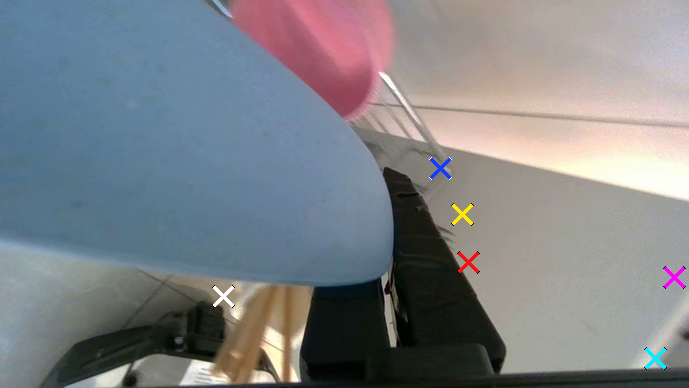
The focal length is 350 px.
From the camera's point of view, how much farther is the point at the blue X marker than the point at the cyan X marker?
18.4 cm
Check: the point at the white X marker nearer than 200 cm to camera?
Yes
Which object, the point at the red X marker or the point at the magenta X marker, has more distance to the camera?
The point at the red X marker
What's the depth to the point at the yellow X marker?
29.5 cm
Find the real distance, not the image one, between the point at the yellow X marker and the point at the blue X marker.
6.7 cm
